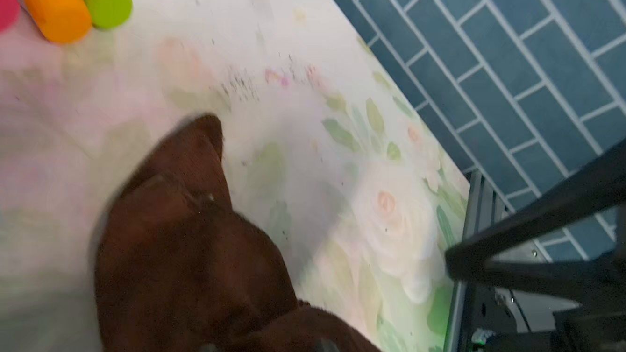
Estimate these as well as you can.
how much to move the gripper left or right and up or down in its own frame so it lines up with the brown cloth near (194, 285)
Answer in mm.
36mm to the left, 31mm down
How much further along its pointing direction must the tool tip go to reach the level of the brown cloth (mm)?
about 48mm
